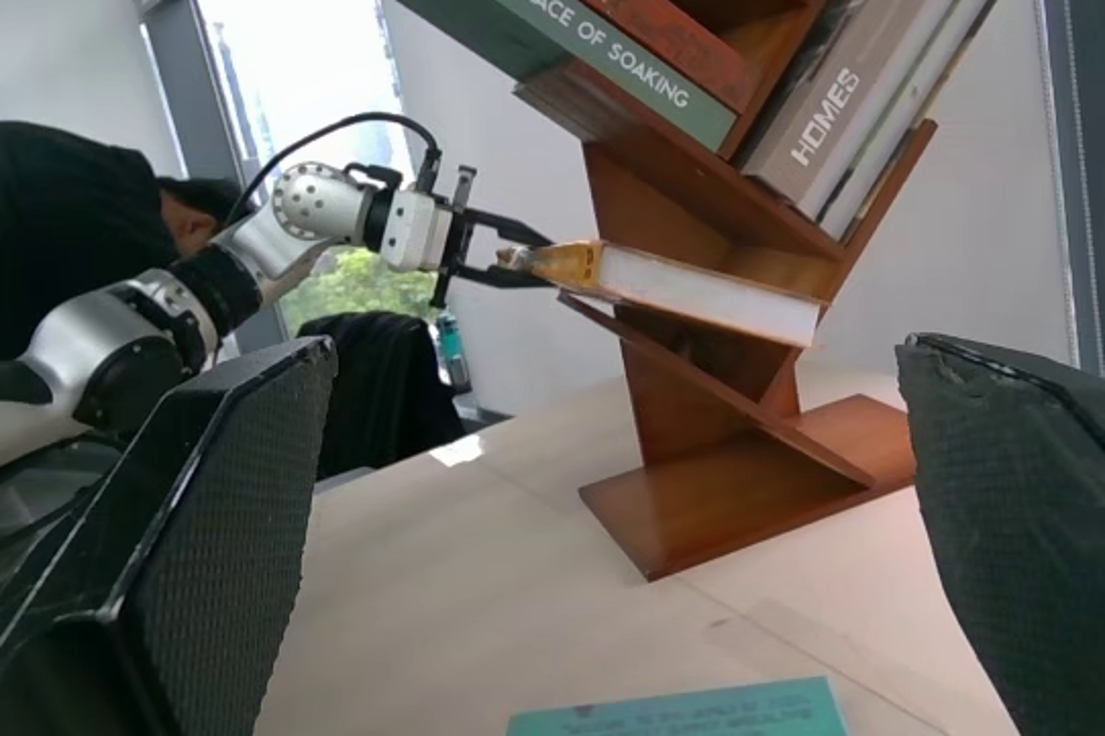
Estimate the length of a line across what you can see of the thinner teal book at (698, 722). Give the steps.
Actual span ≈ 14.6 cm
Endpoints: (510, 722), (843, 722)
Span in pixels = 843 − 510 = 333 px
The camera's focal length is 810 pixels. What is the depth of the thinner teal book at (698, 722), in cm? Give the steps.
Depth = focal length × actual span ÷ span in pixels = 810 × 14.6 ÷ 333 = 35.5 cm
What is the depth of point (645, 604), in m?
0.467
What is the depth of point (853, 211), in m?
0.500
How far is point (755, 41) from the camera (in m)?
0.522
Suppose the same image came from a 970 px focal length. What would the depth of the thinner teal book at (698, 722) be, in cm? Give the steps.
Depth = focal length × actual span ÷ span in pixels = 970 × 14.6 ÷ 333 = 42.5 cm
